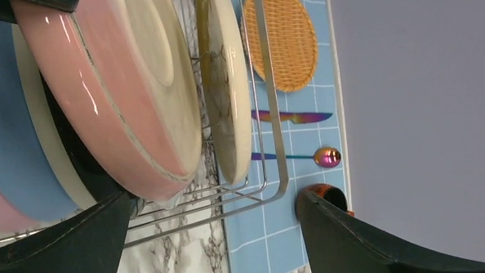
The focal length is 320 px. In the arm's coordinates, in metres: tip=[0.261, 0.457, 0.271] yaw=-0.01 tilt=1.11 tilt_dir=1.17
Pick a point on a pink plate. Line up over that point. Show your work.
Pink plate: pixel (79, 48)
Where the gripper would land: (171, 198)
Offset right in the picture ≈ -0.062 m
Offset up in the picture ≈ 0.055 m
Picture right, in the arm's axes = (cos(yaw), sin(yaw)) = (cos(-0.01), sin(-0.01)) = (1.000, -0.010)
Picture up, in the arm's axes = (-sin(yaw), cos(yaw)) = (0.010, 1.000)
Move = offset right * picture right + offset up * picture up = -0.062 * (1.000, -0.010) + 0.055 * (0.010, 1.000) = (-0.061, 0.056) m
Goal = tip + move = (0.261, 0.457) + (-0.061, 0.056) = (0.200, 0.513) m
Length of the move = sqrt((-0.061)^2 + 0.056^2) = 0.083 m
Lined up to begin with (within 0.02 m)? 0.083 >= 0.02, so no
